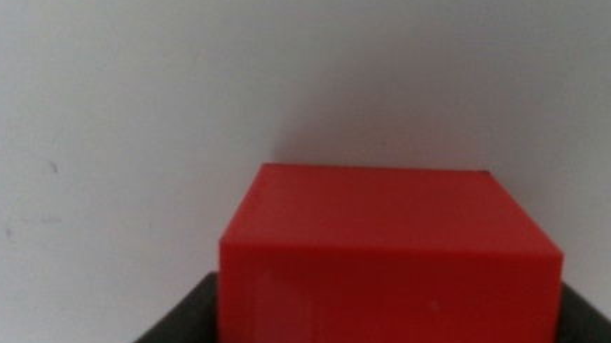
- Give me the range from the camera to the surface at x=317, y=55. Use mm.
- around 133 mm
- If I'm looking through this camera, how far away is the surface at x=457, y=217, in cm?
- around 10.9 cm
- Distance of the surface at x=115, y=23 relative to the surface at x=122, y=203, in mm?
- around 39 mm
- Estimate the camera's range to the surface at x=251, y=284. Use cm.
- around 9.7 cm
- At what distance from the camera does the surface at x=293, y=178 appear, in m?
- around 0.128 m
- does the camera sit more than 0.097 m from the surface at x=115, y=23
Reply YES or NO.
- YES
